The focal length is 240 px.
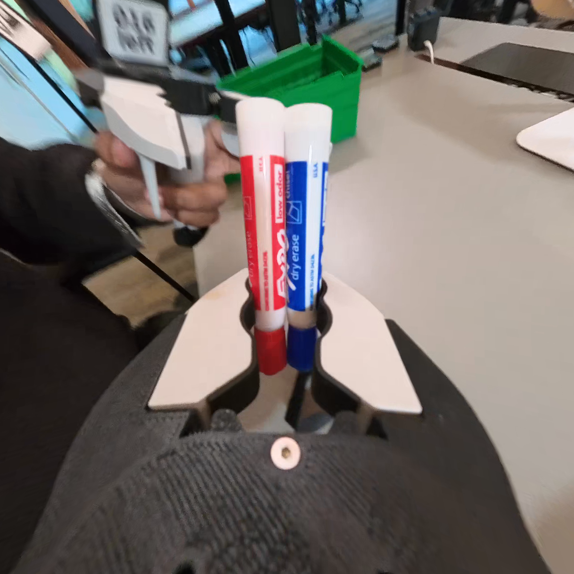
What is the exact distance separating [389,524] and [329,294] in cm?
7.8

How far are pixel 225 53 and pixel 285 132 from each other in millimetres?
2088

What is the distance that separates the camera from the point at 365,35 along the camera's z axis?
2.75 metres

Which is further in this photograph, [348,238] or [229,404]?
[348,238]

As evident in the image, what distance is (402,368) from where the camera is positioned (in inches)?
2.93

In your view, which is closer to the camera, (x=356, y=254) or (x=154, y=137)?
(x=154, y=137)

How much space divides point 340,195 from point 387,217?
0.09 m

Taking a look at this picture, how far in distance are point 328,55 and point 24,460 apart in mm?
703

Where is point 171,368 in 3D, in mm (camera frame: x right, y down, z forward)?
(-35, 25, 73)

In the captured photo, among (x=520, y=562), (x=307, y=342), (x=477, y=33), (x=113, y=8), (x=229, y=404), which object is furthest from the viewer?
(x=477, y=33)

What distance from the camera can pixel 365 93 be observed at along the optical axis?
51.9 centimetres

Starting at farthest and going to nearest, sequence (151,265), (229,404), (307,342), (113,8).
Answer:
(151,265), (113,8), (307,342), (229,404)

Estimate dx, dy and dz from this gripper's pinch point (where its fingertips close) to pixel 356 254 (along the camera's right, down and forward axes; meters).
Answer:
(0.086, -0.033, 0.150)

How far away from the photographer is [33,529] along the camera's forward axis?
0.18 metres

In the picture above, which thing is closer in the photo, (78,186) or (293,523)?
(293,523)

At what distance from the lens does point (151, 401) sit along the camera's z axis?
0.06 meters

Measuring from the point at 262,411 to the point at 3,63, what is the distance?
207.41 inches

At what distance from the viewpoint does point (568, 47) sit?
40.5 cm

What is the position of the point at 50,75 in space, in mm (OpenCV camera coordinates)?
(-3200, -2868, 3261)

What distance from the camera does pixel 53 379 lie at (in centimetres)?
22.5

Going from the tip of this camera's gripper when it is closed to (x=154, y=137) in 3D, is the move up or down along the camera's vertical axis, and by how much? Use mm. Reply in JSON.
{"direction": "up", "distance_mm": 51}

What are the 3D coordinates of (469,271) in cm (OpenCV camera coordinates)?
(18.6, -1.6, 24.6)

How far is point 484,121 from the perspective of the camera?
0.36m

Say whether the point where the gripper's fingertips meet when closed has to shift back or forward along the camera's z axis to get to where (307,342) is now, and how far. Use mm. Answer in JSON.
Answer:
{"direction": "back", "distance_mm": 23}

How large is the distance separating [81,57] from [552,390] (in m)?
1.38

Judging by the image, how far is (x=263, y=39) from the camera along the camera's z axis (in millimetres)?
3272

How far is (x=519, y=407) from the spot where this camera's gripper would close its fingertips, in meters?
0.20
